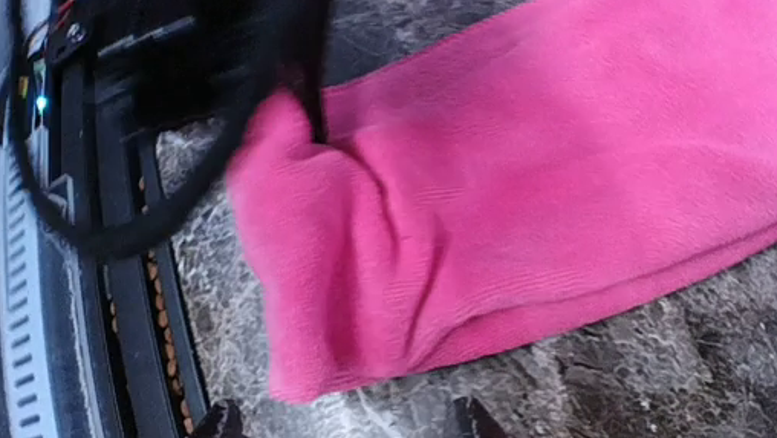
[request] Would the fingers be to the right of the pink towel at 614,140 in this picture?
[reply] no
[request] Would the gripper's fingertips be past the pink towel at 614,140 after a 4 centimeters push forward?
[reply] no
